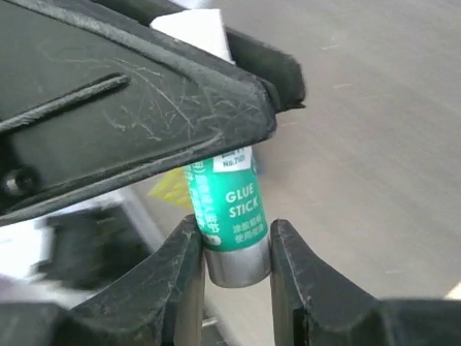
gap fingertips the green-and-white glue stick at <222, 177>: 4.1 cm
